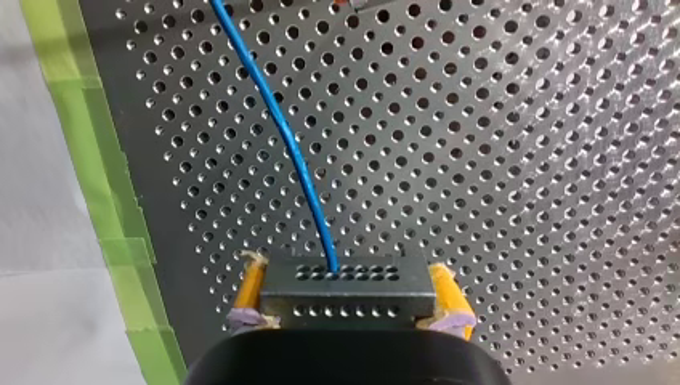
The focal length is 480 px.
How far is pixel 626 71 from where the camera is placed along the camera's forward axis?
0.322 m

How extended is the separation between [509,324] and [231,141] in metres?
0.274

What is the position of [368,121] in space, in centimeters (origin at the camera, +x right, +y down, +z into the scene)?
(1.9, -6.1, 34.4)

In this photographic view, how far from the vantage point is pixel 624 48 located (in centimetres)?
31.6

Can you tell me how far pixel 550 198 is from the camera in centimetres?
36.2

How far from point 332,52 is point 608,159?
0.691ft

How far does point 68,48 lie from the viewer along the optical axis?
1.093ft

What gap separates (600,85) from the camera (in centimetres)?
32.7

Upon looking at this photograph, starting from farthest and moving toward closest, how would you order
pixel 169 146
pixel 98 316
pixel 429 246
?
1. pixel 98 316
2. pixel 429 246
3. pixel 169 146

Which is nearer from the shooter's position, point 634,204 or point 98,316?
point 634,204

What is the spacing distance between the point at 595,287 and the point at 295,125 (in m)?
0.273

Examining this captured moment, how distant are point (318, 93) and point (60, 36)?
17.9 centimetres

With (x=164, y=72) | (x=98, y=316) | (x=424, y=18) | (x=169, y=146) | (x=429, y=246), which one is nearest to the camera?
(x=424, y=18)

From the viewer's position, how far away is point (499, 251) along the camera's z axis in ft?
1.255

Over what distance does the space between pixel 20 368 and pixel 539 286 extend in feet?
1.596

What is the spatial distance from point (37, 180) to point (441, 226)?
31.9 centimetres

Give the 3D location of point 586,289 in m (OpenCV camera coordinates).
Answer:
(0.198, 0.068, 0.394)

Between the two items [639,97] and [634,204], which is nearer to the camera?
[639,97]

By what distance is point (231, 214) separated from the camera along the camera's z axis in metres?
0.380

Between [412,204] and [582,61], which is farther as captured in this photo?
[412,204]

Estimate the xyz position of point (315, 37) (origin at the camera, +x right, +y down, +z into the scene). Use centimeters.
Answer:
(-1.8, -11.2, 32.2)

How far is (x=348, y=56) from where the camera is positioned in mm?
326

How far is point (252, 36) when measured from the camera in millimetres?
323
